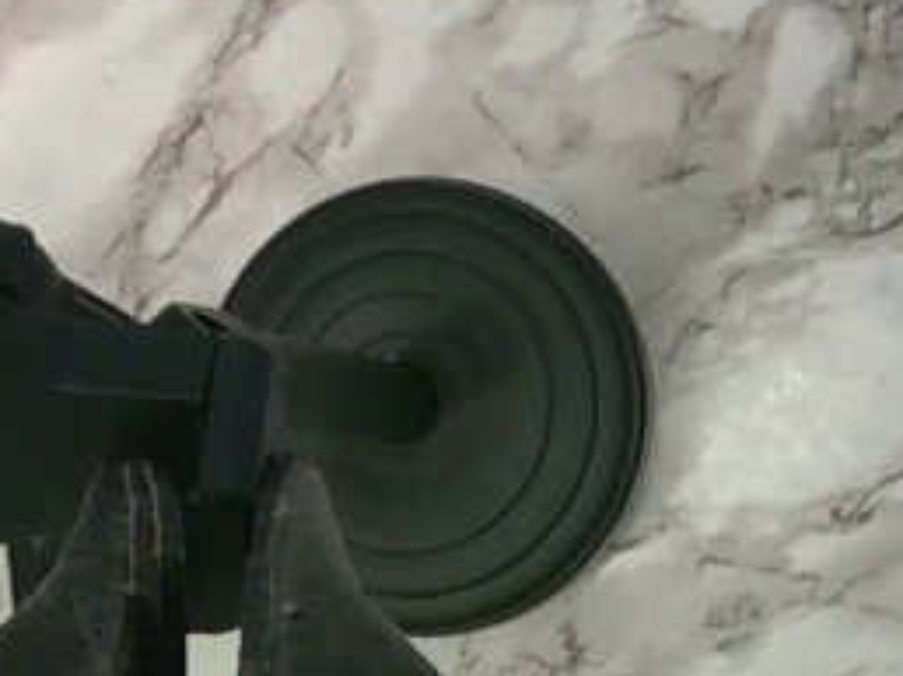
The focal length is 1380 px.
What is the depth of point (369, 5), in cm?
38.9
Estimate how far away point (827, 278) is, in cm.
33.7
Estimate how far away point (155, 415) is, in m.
0.14
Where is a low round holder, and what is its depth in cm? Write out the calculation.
Location: (446, 278)
Edges: (367, 186), (563, 582)
Size in the image = √((563 − 367)² + (582 − 186)²) = 442 px
Physical size ≈ 10.6 cm
Distance = focal length × physical size / size in the image = 1380 × 10.6 / 442 = 33.1 cm
